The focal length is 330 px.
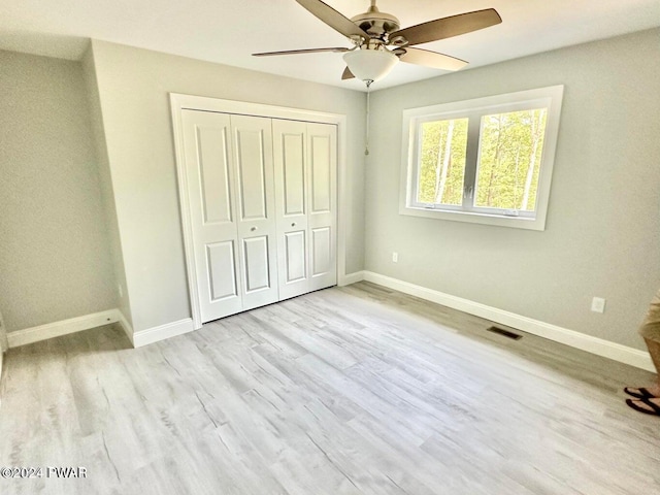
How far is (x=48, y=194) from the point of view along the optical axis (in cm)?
282

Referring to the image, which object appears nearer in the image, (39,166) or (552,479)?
(552,479)

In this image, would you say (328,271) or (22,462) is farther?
(328,271)

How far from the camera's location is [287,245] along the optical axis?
12.2 ft

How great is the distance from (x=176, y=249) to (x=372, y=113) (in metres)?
2.75

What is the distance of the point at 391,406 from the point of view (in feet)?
6.86

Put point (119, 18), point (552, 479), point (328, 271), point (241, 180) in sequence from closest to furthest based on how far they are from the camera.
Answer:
point (552, 479), point (119, 18), point (241, 180), point (328, 271)

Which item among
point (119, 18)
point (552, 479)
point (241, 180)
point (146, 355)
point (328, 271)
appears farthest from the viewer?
point (328, 271)

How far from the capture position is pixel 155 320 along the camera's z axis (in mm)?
2891

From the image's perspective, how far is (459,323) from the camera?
322 cm

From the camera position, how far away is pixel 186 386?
230 cm

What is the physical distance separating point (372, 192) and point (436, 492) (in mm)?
3282

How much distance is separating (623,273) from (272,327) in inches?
114

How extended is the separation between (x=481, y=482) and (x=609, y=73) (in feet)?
9.25

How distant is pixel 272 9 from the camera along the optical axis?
74.5 inches

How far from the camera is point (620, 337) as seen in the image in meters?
2.53

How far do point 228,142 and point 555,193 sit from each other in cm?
288

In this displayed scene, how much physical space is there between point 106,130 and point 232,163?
998mm

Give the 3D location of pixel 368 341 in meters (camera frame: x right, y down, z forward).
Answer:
(0.34, 0.83, 2.89)

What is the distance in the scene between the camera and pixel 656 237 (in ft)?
7.56

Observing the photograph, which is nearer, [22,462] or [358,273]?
[22,462]

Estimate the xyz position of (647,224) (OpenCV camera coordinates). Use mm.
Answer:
(2249, -165, 2330)

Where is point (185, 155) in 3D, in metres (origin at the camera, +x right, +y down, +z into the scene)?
(-1.25, -0.80, 2.84)
